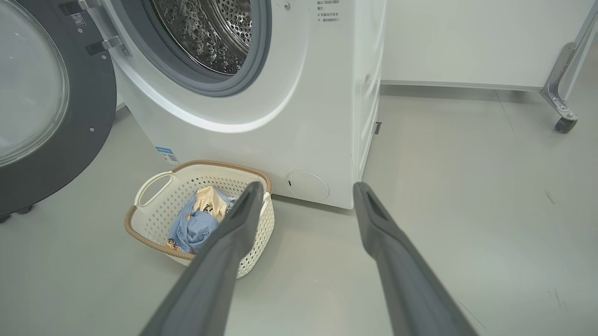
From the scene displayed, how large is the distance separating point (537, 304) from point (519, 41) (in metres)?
0.789

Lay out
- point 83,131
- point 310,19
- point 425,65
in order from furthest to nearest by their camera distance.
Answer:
point 425,65 → point 83,131 → point 310,19

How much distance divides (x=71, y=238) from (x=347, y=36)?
84.0 cm

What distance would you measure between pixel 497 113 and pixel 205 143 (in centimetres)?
94.1

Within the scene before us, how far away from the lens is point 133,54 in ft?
1.495

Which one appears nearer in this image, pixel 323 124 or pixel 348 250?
pixel 323 124

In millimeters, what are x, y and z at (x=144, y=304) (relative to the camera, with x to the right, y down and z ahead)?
(-312, 244, 458)

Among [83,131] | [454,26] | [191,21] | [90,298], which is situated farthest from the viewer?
[454,26]

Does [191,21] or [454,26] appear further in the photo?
[454,26]

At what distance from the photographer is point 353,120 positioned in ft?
1.211

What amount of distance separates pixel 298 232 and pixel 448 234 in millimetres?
319

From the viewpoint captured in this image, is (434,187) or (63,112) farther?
(434,187)

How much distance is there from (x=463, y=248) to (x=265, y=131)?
45.2 centimetres

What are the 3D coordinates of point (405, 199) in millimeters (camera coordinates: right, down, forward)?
(261, 33, 555)

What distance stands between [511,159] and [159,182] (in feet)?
2.960

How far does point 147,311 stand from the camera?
448 mm

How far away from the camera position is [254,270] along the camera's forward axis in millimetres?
479

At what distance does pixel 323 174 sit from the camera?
0.467 metres

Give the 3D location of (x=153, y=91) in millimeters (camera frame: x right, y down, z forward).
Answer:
(-322, -210, 507)

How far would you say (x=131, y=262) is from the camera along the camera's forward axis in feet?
1.761

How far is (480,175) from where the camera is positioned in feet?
1.884

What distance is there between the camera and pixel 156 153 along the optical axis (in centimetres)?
85.8

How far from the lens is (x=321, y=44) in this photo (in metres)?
0.314
